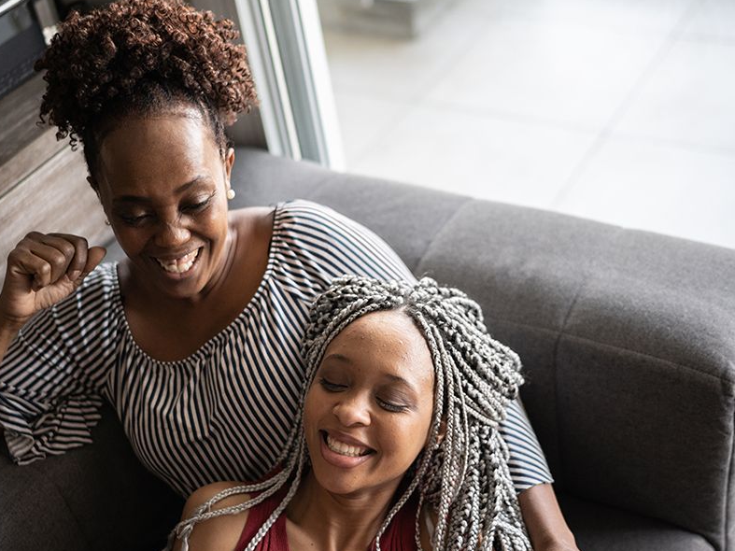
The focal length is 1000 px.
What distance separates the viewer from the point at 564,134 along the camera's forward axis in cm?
240

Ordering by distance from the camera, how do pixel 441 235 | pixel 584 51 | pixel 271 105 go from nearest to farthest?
1. pixel 441 235
2. pixel 271 105
3. pixel 584 51

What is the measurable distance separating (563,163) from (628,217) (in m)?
0.23

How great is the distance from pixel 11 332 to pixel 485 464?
0.66m

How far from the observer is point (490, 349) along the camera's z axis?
4.16ft

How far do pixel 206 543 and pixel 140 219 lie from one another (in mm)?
417

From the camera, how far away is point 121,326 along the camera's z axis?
1.42 meters

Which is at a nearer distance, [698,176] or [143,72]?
[143,72]

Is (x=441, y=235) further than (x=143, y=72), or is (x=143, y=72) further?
(x=441, y=235)

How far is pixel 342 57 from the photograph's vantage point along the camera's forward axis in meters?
2.64

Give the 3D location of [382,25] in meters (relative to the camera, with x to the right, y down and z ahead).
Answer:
(0.04, -0.67, 2.68)

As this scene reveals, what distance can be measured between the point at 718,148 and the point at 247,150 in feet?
3.34

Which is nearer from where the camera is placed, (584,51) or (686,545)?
(686,545)

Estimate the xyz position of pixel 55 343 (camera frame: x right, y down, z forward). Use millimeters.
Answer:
(-450, 98, 1420)

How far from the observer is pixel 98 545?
1447 mm

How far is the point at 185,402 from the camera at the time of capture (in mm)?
1368

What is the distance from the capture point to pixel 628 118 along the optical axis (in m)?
2.31

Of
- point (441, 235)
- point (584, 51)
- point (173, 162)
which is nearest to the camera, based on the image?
point (173, 162)

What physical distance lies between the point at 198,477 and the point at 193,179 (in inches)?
17.4

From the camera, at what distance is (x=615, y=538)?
145 cm

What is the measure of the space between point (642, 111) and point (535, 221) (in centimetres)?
84

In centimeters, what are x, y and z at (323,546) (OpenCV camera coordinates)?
(-6, 34, 124)

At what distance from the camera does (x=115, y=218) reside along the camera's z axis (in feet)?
4.16
